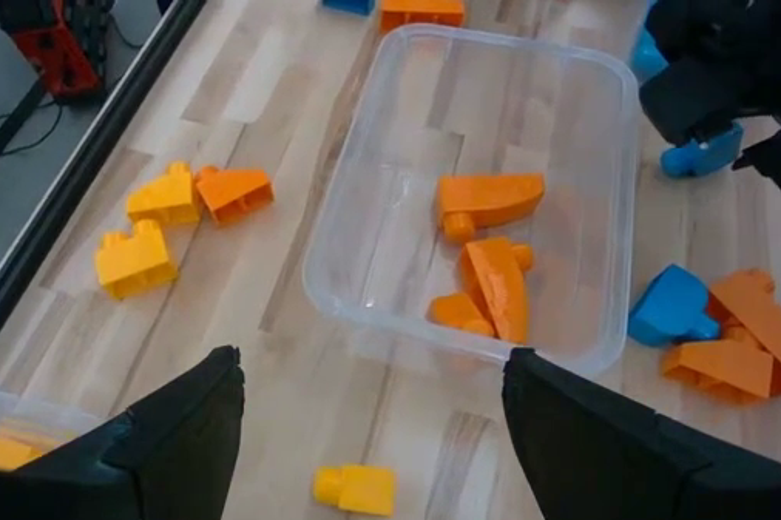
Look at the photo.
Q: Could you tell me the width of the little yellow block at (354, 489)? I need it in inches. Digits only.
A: 1.2
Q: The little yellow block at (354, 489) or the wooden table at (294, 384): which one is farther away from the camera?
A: wooden table
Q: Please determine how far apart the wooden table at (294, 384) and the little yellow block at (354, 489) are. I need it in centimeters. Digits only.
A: 10.1
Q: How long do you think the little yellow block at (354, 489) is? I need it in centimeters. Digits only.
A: 6.0
